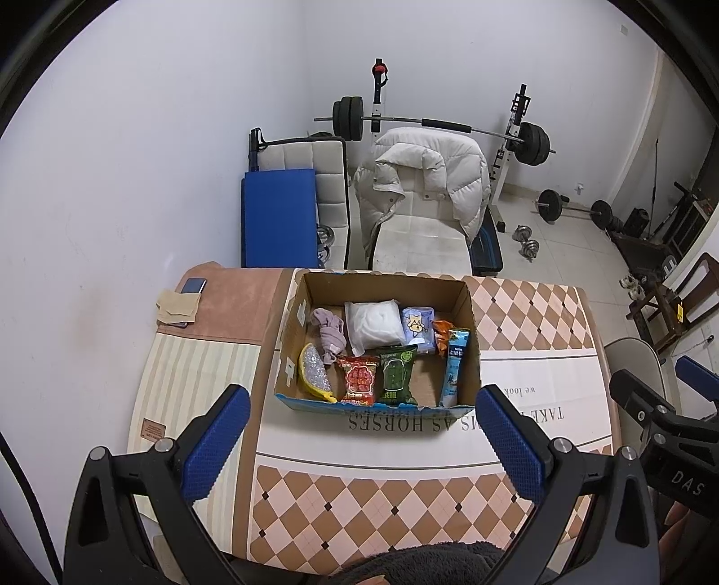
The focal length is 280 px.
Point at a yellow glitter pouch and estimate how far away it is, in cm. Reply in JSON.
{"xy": [313, 371], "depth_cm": 51.9}
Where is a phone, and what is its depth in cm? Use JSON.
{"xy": [194, 286], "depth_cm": 69.4}
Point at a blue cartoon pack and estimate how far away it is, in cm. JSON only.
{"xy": [418, 326], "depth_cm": 58.6}
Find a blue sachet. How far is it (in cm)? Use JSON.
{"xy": [455, 367], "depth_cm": 49.1}
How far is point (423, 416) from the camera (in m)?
0.493
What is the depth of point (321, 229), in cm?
126.8
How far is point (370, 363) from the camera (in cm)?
55.6
